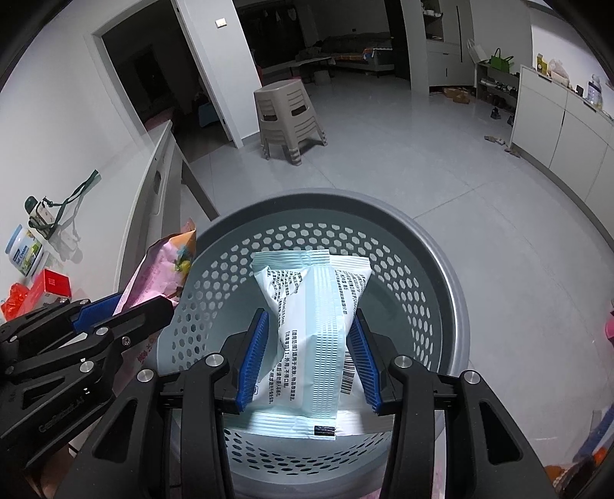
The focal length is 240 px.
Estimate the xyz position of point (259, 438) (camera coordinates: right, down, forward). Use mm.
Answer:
(-46, 167, 174)

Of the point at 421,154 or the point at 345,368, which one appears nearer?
the point at 345,368

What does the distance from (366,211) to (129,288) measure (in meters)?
0.187

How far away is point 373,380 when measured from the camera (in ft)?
0.236

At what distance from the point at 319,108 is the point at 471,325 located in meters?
2.589

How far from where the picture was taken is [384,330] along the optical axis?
0.854 feet

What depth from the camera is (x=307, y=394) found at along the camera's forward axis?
86 millimetres

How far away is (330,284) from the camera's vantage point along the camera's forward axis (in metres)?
0.110

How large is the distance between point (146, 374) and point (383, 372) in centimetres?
8.3

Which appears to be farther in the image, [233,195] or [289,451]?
[233,195]

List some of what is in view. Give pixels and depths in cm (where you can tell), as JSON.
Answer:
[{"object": "pale blue wipes packet", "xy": [319, 334], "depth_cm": 9.0}, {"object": "pink wrapper", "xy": [154, 275], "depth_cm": 11.8}, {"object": "white tub", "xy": [24, 251]}]

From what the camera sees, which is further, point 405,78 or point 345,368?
point 405,78

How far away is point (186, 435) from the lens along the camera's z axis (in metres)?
0.042

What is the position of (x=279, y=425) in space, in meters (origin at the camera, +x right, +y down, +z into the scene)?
(-0.012, 0.067, 0.079)

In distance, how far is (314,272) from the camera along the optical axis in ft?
0.383

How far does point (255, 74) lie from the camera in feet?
5.111

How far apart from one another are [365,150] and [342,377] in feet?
5.699

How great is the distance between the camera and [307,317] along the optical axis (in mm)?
95
